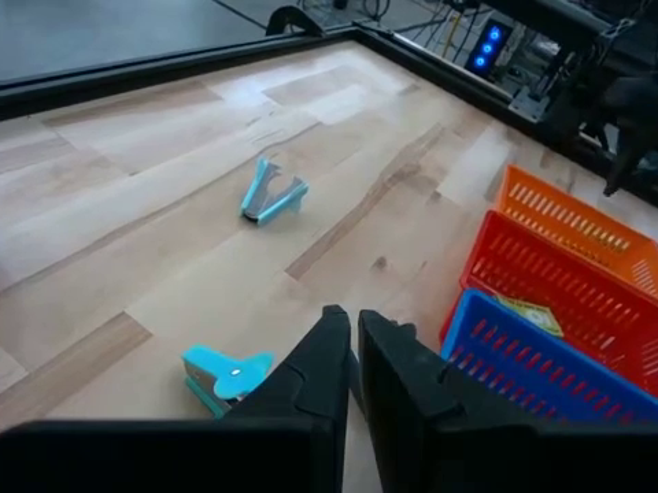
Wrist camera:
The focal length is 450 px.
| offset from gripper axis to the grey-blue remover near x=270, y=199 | Left 4.6 cm, down 2.7 cm. |
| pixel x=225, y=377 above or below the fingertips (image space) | Below. |
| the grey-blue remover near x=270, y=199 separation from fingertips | 25.9 cm. |
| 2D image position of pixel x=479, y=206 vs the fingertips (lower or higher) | Higher. |
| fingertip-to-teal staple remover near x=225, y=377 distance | 12.1 cm. |
